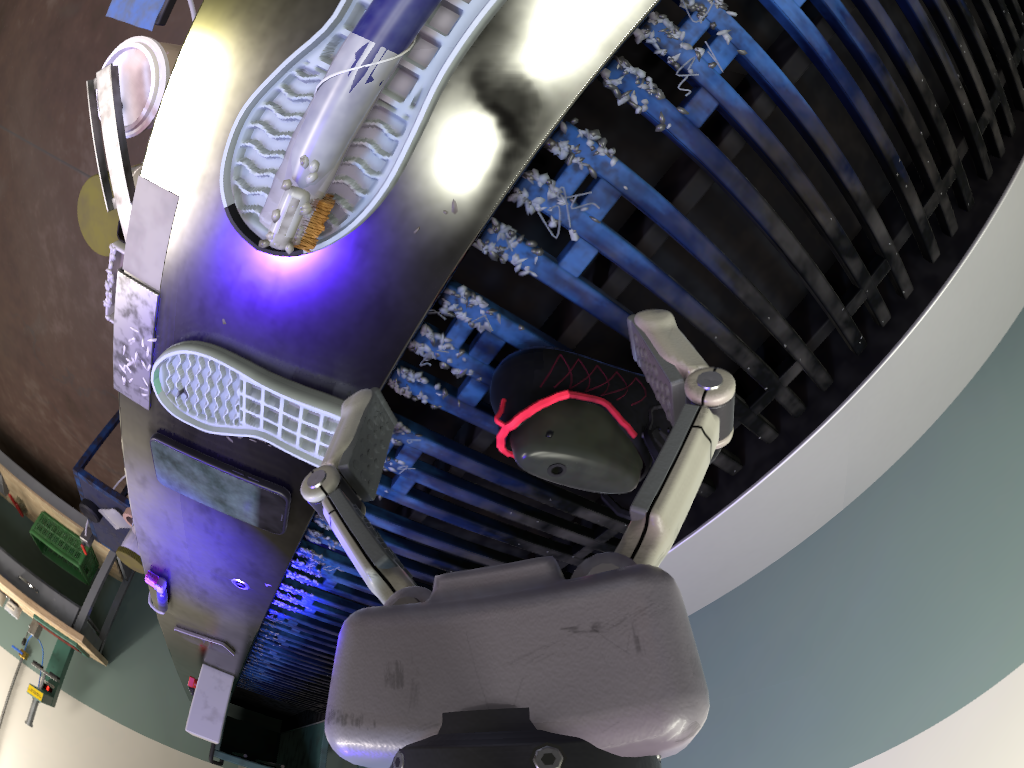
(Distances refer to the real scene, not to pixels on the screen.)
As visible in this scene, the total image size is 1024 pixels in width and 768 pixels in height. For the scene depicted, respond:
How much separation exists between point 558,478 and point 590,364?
0.085 metres

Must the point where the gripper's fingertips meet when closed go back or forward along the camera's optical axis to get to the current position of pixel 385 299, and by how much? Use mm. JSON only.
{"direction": "forward", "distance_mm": 124}

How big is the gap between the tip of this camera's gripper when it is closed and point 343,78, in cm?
14.9

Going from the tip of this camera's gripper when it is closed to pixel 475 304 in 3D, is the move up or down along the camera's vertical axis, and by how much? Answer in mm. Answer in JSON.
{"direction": "up", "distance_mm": 52}

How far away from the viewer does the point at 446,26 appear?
0.522 feet

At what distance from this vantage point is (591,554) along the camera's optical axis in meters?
0.490

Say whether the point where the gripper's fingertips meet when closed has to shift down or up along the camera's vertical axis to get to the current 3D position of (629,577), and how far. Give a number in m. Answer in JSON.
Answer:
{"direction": "down", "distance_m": 0.027}

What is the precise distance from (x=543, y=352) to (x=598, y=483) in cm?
9.3

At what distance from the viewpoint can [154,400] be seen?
0.289 m

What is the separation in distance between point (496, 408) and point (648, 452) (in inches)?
4.06

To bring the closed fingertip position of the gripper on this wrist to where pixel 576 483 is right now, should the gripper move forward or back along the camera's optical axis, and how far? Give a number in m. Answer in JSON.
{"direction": "forward", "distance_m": 0.124}

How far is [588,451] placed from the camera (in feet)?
0.805

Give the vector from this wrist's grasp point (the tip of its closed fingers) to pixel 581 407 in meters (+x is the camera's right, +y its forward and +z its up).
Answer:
(0.045, 0.132, -0.016)

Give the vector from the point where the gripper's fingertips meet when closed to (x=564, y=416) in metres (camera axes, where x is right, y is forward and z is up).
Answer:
(0.033, 0.125, -0.020)

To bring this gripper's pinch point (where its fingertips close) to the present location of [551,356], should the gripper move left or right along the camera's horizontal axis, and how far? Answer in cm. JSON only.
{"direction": "right", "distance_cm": 2.8}

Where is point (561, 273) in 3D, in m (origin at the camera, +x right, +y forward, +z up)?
(0.032, 0.274, 0.072)

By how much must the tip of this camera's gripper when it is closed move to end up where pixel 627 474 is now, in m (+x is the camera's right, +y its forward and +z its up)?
(0.073, 0.123, -0.056)

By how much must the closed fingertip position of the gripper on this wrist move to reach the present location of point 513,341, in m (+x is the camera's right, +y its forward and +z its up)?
(0.003, 0.173, 0.029)

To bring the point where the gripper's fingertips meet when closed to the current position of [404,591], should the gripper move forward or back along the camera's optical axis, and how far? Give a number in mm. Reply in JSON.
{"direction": "back", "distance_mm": 60}

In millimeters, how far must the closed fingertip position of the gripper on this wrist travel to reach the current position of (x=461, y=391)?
202
